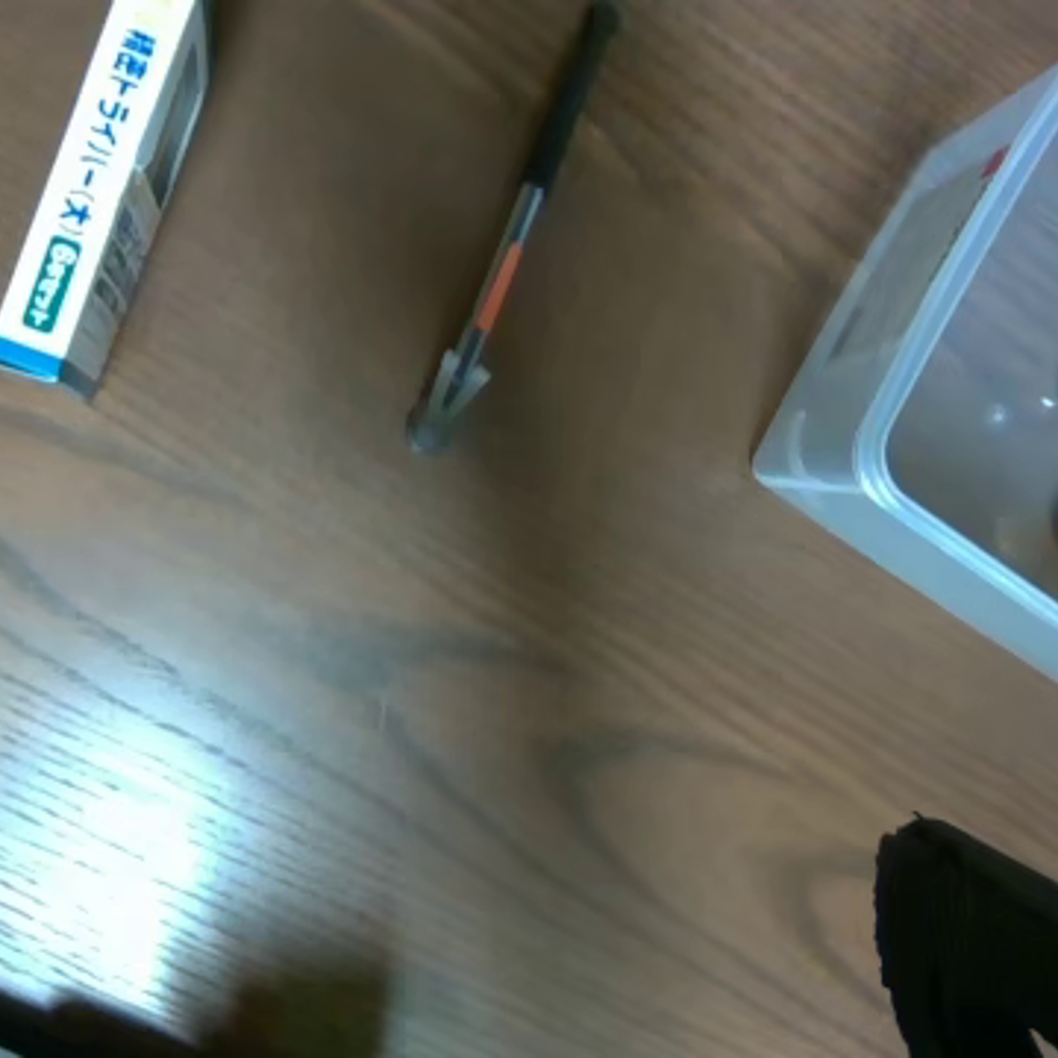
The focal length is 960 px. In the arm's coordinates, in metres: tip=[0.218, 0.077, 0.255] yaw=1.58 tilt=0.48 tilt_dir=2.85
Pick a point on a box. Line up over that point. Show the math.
Box: pixel (148, 74)
Going straight down, the gripper lands at: (300, 620)
Gap right in the picture ≈ -0.049 m
Gap up in the picture ≈ 0.165 m
Picture right, in the arm's axes = (cos(yaw), sin(yaw)) = (cos(1.58), sin(1.58)) = (-0.009, 1.000)
Picture up, in the arm's axes = (-sin(yaw), cos(yaw)) = (-1.000, -0.009)
Move = gap right · picture right + gap up · picture up = -0.049 · (-0.009, 1.000) + 0.165 · (-1.000, -0.009) = (-0.165, -0.050) m
Goal = tip + move = (0.218, 0.077) + (-0.165, -0.050) = (0.053, 0.027) m
Length of the move = √((-0.165)² + (-0.050)²) = 0.172 m
Lined up before the move (within 0.02 m)? 0.172 ≥ 0.02, so no
